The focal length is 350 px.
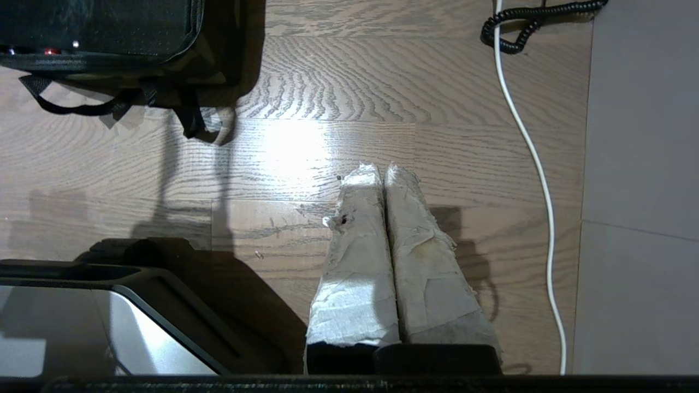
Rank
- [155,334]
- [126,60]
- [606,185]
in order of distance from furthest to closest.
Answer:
1. [606,185]
2. [126,60]
3. [155,334]

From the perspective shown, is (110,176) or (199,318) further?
(110,176)

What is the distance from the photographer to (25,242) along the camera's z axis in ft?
1.887

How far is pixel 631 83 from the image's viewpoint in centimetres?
46.7

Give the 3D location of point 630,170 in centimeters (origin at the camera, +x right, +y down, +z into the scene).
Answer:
(36.8, -3.8, 46.4)

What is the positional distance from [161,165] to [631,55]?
2.293 ft

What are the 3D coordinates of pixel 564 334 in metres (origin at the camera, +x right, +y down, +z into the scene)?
(0.349, 0.223, 0.578)

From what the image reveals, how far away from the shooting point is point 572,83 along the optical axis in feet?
1.808

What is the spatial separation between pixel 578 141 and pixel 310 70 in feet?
1.437

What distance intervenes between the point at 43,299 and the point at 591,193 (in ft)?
2.279

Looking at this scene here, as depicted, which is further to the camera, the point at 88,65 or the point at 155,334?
the point at 88,65

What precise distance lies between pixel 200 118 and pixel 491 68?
1.516 ft

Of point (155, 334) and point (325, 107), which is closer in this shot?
point (155, 334)

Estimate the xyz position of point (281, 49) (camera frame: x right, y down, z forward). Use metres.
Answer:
(-0.111, -0.236, 0.556)

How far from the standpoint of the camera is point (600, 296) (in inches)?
20.41

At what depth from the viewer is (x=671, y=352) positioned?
401 millimetres

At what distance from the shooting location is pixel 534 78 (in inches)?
21.74

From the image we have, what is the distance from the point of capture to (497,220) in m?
0.564

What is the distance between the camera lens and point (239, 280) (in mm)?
575

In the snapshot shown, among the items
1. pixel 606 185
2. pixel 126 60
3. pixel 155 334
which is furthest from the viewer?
pixel 606 185

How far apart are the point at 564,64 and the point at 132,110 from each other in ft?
2.262

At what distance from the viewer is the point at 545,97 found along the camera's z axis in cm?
55.3

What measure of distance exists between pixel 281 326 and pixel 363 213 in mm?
540
